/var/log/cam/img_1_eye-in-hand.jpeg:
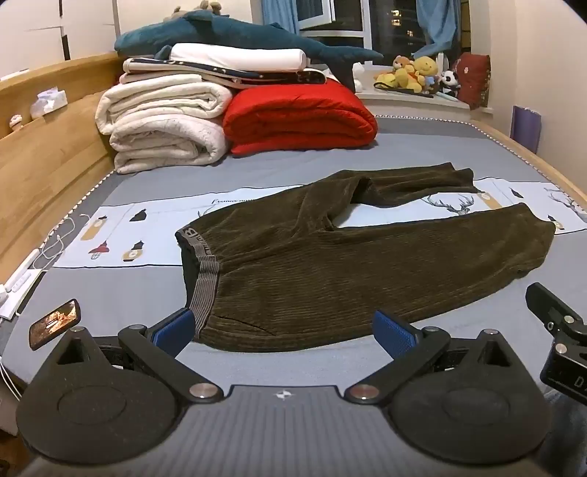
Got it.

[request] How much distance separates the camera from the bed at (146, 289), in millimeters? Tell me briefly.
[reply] It's about 503 mm away.
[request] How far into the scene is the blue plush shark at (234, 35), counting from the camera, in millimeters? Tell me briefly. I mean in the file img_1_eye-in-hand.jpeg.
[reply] Its depth is about 885 mm.
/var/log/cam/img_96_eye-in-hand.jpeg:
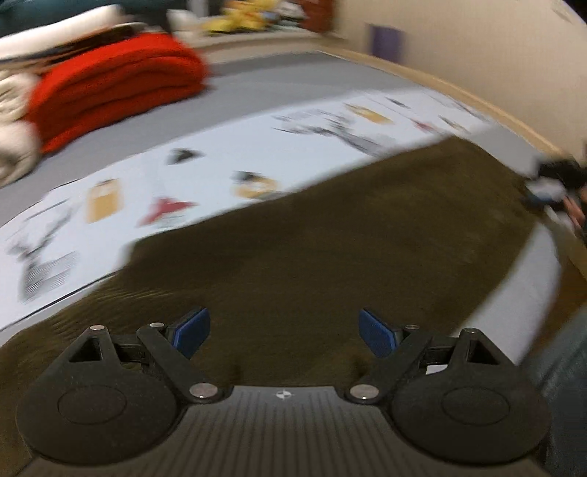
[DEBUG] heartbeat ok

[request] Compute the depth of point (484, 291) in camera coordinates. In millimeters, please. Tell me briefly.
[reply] Close to 253 mm.
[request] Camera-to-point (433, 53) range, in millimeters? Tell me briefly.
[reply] Approximately 1066 mm.
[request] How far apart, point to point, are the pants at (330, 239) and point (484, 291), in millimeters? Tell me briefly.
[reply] About 195 mm apart.
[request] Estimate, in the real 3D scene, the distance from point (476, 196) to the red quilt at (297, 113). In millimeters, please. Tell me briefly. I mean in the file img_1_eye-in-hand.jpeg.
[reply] About 667 mm apart.
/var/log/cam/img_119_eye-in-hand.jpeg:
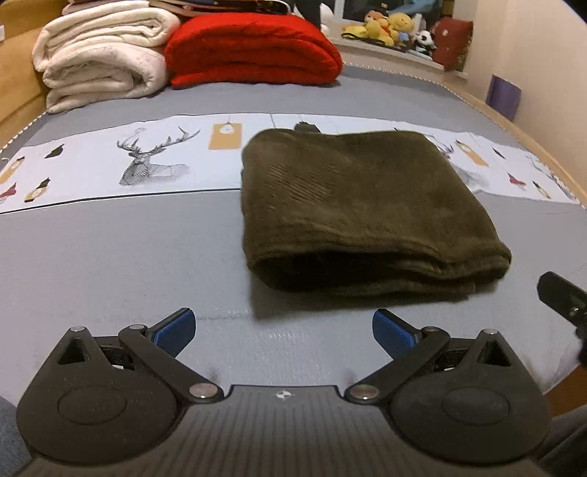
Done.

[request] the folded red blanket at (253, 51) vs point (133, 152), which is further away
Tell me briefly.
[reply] The folded red blanket at (253, 51) is deeper.
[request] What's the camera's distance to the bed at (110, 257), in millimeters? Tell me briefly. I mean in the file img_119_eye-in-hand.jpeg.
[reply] I'd say 277 mm.
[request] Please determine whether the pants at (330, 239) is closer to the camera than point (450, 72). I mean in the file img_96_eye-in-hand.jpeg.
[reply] yes
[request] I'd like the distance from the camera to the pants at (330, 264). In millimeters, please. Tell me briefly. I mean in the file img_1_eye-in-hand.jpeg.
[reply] 499 mm.
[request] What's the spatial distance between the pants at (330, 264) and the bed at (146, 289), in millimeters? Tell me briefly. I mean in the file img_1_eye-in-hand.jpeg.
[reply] About 370 mm apart.
